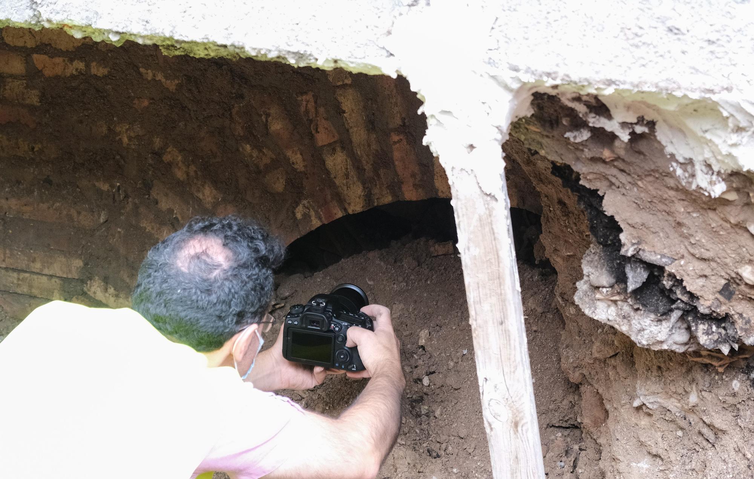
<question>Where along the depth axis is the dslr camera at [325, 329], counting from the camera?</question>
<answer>1.338 metres</answer>
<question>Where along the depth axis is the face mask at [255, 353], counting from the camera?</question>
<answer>1.271 metres</answer>
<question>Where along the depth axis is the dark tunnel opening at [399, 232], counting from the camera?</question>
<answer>2.095 metres</answer>
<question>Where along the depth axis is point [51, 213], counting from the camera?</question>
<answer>1.928 metres</answer>
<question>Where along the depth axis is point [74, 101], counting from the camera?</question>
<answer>1.734 metres</answer>
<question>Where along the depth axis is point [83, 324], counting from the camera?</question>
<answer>1.020 metres</answer>
